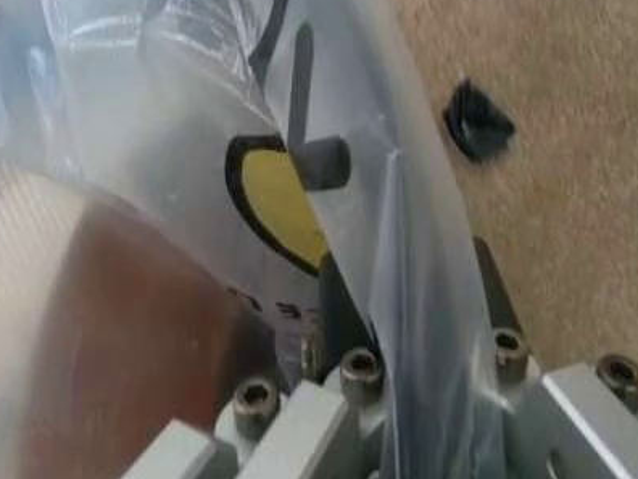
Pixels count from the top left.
Operator: How far is pixel (546, 76) from me, looking through this camera?
(A) 21 centimeters
(B) 6 centimeters
(C) 11 centimeters
(D) 37 centimeters
Robot: (D)
Operator: How far into the scene is pixel (624, 54), counting from the camera?
(A) 17 centimeters
(B) 69 centimeters
(C) 35 centimeters
(D) 9 centimeters
Robot: (C)
Operator: Is the distance from the camera to pixel (550, 465) smaller than the distance from the camera to pixel (572, 145)?
(A) Yes
(B) No
Robot: (A)
Operator: I'd like to know the distance between pixel (572, 145) and pixel (550, 465).
(A) 32 centimeters
(B) 61 centimeters
(C) 9 centimeters
(D) 17 centimeters
Robot: (A)
Operator: please estimate depth for pixel (419, 34)
(A) 44 centimeters
(B) 96 centimeters
(C) 20 centimeters
Robot: (A)
